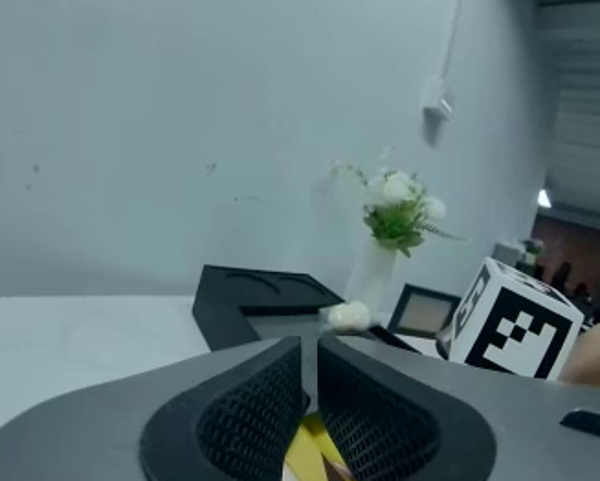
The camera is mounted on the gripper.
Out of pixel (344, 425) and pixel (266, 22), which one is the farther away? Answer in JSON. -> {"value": "pixel (266, 22)"}
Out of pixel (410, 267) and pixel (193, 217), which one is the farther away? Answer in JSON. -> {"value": "pixel (410, 267)"}
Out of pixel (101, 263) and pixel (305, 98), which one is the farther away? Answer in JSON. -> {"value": "pixel (305, 98)"}
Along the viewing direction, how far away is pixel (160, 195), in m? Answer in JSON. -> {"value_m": 0.386}
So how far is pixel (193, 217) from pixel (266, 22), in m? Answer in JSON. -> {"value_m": 0.345}
